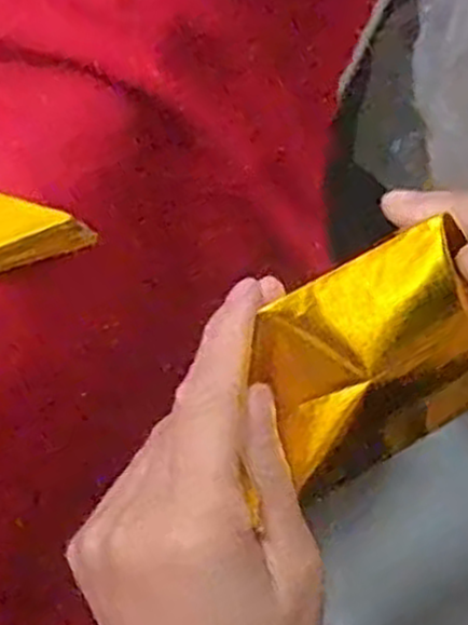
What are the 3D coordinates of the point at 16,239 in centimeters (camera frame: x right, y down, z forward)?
(-6.3, -2.0, 27.3)

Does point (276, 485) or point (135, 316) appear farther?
point (135, 316)

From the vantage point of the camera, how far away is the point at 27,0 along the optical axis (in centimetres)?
31.2

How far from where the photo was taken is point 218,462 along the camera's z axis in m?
0.240

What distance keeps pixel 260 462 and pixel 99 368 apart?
7.9 centimetres

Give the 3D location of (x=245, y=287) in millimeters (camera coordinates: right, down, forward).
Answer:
(4, -7, 270)

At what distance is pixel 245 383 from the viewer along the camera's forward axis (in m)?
0.250

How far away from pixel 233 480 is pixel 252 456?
0.010m

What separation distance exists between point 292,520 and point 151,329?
0.300 ft

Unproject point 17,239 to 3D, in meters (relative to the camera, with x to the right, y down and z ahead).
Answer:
(-0.063, -0.020, 0.273)

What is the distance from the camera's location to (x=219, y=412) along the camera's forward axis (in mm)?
245

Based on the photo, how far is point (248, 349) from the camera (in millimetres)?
253

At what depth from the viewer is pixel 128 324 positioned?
30.7 cm

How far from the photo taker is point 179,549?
0.750ft

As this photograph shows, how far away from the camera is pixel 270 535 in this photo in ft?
0.805

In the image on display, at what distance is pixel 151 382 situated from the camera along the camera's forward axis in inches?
12.31

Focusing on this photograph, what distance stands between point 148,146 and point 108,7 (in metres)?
0.044

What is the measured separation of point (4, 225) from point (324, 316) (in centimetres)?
9.8

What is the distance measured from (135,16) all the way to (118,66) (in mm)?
17
